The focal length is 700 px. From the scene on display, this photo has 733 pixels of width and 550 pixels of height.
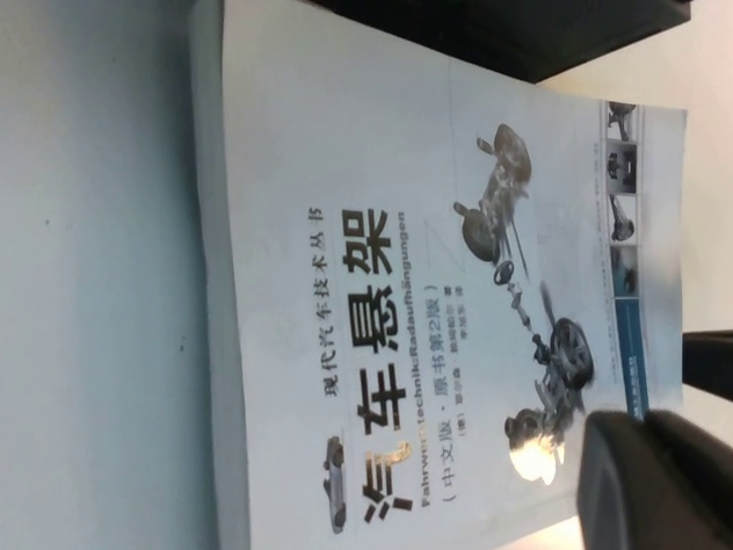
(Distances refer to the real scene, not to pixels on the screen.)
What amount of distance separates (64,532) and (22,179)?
0.102m

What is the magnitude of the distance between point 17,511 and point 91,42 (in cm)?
14.3

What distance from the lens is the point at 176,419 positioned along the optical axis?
22.5 cm

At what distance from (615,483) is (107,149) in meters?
0.187

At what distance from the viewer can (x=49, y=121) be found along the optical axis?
0.214 meters

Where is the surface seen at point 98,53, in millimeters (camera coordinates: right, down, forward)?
(-86, -71, 227)

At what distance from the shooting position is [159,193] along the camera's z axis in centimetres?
23.3

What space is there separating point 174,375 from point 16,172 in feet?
0.252

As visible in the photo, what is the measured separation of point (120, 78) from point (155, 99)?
1.3 centimetres

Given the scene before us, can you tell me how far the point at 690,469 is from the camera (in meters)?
0.092

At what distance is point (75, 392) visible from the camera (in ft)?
0.677

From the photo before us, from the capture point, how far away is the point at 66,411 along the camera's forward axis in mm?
204

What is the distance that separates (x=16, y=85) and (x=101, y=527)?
0.133 metres

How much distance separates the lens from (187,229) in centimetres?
23.7

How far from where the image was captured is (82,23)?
0.225 metres

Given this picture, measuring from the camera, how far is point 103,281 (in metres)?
0.216

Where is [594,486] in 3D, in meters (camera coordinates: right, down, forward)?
(0.034, 0.032, 0.107)

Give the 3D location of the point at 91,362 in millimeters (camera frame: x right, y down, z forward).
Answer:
(-83, 26, 211)
